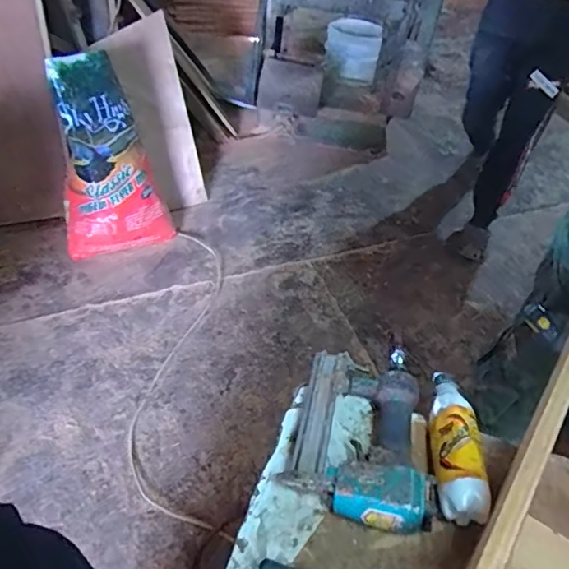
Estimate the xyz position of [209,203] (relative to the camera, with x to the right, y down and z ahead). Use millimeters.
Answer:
(-328, -353, 2316)

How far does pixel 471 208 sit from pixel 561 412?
73.45 inches

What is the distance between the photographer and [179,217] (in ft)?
7.463

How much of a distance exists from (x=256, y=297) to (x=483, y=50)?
1.308 metres

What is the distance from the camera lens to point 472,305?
6.578 ft

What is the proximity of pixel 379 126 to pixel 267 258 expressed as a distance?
3.825 feet

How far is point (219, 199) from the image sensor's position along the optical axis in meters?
2.344

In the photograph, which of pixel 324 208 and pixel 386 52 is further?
pixel 386 52

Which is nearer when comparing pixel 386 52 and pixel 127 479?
pixel 127 479

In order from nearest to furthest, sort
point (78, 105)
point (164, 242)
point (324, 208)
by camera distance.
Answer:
1. point (78, 105)
2. point (164, 242)
3. point (324, 208)

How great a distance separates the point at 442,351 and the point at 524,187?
1.150 metres

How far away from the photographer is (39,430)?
1490mm

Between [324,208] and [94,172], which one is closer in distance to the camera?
[94,172]

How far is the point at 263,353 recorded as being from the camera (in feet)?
5.709

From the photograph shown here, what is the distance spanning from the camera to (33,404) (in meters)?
1.553

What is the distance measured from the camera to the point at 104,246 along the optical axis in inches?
77.35

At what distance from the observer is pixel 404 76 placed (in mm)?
2577

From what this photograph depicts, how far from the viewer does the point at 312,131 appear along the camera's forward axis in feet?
8.513

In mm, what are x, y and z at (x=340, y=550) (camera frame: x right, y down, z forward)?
(61, 293, 584)

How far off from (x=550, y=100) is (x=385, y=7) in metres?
0.839

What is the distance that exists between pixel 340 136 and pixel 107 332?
1.562 meters

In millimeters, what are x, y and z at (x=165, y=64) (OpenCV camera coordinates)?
(-496, -918, 2215)

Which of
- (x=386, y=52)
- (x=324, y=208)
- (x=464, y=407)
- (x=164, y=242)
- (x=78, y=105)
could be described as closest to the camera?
(x=464, y=407)
